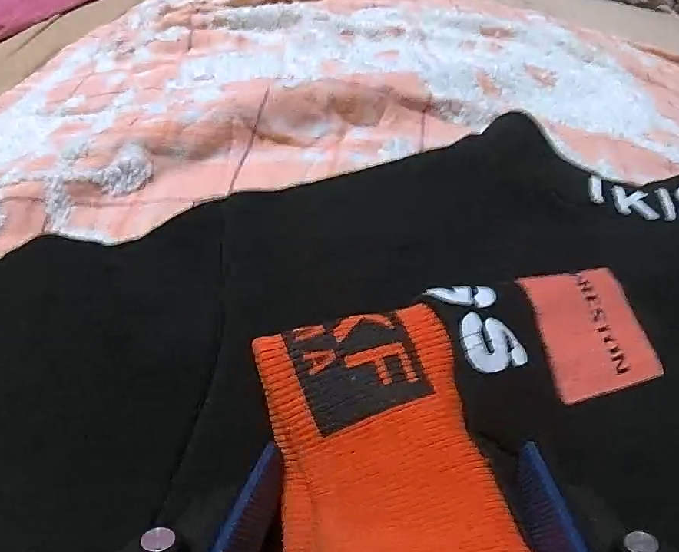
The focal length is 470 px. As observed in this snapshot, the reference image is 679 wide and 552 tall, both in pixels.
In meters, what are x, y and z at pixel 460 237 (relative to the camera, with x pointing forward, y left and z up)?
(0.155, -0.040, 0.013)

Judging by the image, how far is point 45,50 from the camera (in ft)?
1.235

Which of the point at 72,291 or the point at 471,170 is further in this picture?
the point at 471,170

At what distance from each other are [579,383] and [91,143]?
0.213 meters

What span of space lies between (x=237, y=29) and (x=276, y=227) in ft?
0.801

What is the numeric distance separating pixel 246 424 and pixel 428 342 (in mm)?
49

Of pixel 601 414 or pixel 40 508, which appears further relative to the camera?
pixel 601 414

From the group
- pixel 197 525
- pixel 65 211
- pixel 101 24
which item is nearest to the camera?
pixel 197 525

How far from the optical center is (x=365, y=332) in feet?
0.379

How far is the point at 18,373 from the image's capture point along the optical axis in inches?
4.23

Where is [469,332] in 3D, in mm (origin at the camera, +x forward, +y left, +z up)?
(120, -34, -14)

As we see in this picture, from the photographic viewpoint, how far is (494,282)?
0.460 ft

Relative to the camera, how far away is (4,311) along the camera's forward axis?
116 millimetres

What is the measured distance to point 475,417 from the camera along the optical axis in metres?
0.106

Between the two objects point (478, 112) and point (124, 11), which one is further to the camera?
point (124, 11)

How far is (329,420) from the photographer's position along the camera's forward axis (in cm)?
10.3

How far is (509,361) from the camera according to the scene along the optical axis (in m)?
0.119

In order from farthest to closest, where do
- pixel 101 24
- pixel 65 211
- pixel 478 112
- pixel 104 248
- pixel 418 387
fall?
pixel 101 24 → pixel 478 112 → pixel 65 211 → pixel 104 248 → pixel 418 387

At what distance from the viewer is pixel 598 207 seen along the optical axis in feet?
0.578

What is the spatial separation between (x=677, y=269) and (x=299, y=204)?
150mm

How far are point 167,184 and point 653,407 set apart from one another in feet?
0.641

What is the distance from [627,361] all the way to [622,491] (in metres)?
0.046

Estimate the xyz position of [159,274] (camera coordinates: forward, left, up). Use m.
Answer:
(0.140, 0.056, 0.002)
